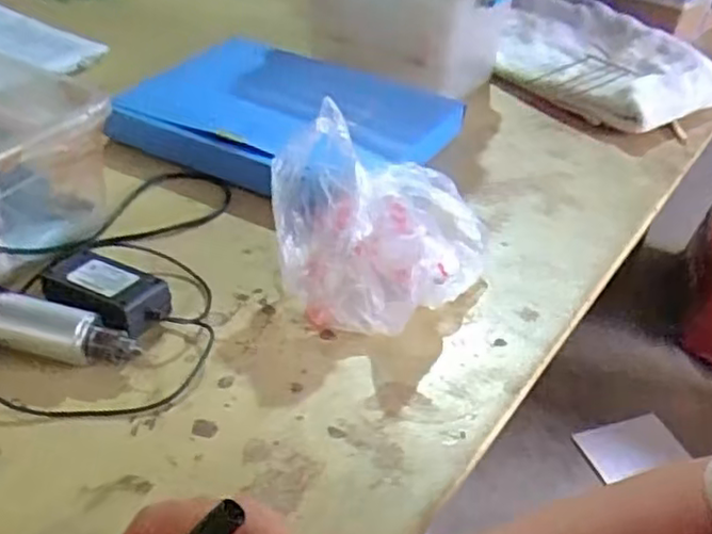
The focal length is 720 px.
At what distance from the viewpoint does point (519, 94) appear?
95.8cm

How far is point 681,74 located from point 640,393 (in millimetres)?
864

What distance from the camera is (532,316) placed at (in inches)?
23.80

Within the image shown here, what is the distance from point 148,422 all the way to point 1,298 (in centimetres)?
14.6

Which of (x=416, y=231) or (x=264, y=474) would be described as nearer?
(x=264, y=474)

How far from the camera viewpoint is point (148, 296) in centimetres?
53.9

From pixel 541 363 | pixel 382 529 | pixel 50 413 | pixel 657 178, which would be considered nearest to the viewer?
pixel 382 529

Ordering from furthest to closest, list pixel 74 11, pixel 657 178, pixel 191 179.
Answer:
1. pixel 74 11
2. pixel 657 178
3. pixel 191 179

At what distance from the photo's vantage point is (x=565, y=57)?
3.303 ft

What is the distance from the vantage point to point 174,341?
55.5cm

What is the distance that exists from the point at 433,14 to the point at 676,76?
32.8cm

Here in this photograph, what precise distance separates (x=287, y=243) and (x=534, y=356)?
0.214 metres

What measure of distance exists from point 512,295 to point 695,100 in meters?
0.501

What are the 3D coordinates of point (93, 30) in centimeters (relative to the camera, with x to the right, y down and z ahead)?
(-48.3, -43.3, 136.9)

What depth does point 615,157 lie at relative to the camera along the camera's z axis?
0.869 meters

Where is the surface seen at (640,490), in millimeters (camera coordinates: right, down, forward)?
(155, 122, 386)

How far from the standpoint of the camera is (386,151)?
2.429 ft

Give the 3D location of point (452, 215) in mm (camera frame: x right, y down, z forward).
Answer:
(84, -44, 628)

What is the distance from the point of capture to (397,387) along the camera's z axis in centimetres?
53.0

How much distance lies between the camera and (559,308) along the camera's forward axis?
2.034 feet

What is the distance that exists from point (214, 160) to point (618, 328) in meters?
1.183

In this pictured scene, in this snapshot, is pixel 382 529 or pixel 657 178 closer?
pixel 382 529

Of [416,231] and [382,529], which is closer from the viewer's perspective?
[382,529]
